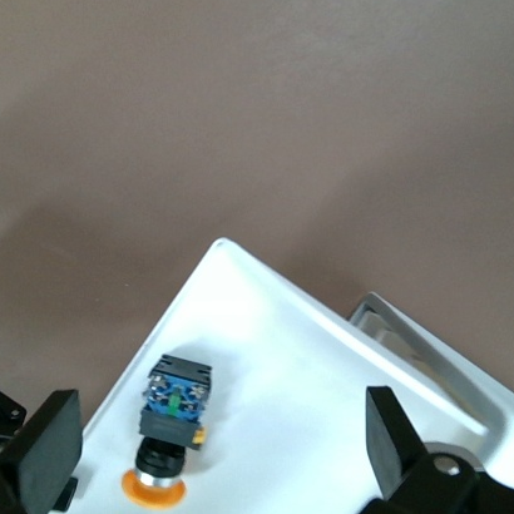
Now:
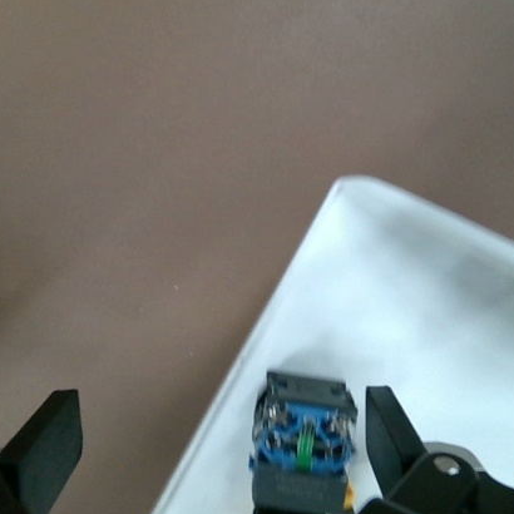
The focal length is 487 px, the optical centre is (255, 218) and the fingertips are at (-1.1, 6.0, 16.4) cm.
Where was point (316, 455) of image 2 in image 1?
[181, 408]
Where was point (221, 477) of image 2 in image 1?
[125, 420]
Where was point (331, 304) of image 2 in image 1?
[210, 316]
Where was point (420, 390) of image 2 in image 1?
[259, 378]
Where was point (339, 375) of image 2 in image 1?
[208, 362]
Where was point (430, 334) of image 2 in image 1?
[268, 343]
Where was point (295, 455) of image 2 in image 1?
[167, 407]
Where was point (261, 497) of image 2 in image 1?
[144, 430]
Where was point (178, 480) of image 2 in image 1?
[96, 420]
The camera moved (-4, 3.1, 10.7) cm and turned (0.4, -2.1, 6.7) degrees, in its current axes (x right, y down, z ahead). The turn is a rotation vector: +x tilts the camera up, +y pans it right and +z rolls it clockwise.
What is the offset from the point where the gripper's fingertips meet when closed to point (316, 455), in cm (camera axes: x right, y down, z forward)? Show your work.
Match in image 1: (181, 408)
Lens distortion: small
Corrected for the turn = (181, 408) rotated by (-0.4, 2.1, -6.7) degrees = (222, 417)
Shift in x = 222 - 316 = -94 px
Pixels from centre = 222 - 255 = -33 px
Depth = (focal length * move right - pixels from centre * move ahead) / shift = (487 * (-4) - (-33) * 10.7) / (-94) = (-1948 - (-353.1)) / (-94) = -1594.9 / (-94) = 17.0 cm
Right of the camera = (x - centre x) * depth / focal length = (316 - 255) * 17.0 / 487 = 2.1 cm
Down from the camera = (y - centre y) * depth / focal length = (455 - 218) * 17.0 / 487 = 8.3 cm
From the fingertips = (right, down, depth) - fingertips = (2.1, 8.3, 17.0) - (-1.1, 6.0, 16.4) = (3.2, 2.3, 0.6) cm
Between the fingers? no
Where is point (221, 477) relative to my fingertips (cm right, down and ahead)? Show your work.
Match in image 1: (125, 420)
Lens distortion: small
Corrected for the turn = (125, 420) rotated by (-0.4, 2.1, -6.7) degrees = (168, 435)
Shift in x = 168 - 221 = -53 px
Pixels from centre = 168 - 255 = -87 px
Depth = (focal length * move right - pixels from centre * move ahead) / shift = (487 * (-4) - (-87) * 10.7) / (-53) = (-1948 - (-930.9)) / (-53) = -1017.1 / (-53) = 19.2 cm
Right of the camera = (x - centre x) * depth / focal length = (221 - 255) * 19.2 / 487 = -1.3 cm
Down from the camera = (y - centre y) * depth / focal length = (477 - 218) * 19.2 / 487 = 10.2 cm
From the fingertips = (right, down, depth) - fingertips = (-1.3, 10.2, 19.2) - (-1.1, 6.0, 16.4) = (-0.2, 4.2, 2.8) cm
Between the fingers? no
